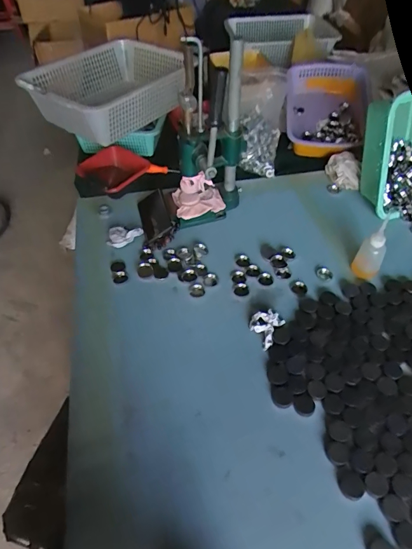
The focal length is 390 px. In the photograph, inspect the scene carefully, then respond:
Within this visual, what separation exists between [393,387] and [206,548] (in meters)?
0.395

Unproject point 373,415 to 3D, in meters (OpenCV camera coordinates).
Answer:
(0.272, 0.230, 0.640)

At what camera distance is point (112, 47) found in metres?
1.188

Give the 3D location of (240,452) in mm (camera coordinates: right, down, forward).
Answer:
(53, 276, 608)

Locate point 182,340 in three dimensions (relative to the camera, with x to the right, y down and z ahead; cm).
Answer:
(-4.4, 12.6, 74.6)

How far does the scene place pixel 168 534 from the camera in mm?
538

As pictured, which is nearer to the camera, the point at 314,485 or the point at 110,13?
the point at 314,485

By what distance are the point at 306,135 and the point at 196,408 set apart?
880 mm

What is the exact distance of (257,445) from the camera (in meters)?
0.617

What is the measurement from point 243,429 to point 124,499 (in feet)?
0.664

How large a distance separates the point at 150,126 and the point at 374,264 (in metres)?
0.687

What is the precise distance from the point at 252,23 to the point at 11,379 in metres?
1.713

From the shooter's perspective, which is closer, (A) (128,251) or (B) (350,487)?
(B) (350,487)

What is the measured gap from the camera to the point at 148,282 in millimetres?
843

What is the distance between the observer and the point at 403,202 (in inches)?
38.20

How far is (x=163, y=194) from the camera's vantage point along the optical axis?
102.2 cm

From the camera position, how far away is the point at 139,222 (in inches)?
40.66

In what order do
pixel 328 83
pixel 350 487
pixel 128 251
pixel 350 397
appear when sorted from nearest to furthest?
1. pixel 350 487
2. pixel 350 397
3. pixel 128 251
4. pixel 328 83

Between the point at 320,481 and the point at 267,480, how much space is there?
0.256 feet

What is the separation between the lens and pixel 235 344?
739 mm

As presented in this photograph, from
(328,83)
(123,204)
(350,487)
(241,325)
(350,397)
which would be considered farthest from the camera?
(328,83)

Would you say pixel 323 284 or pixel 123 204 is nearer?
pixel 323 284

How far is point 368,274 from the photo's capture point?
830mm
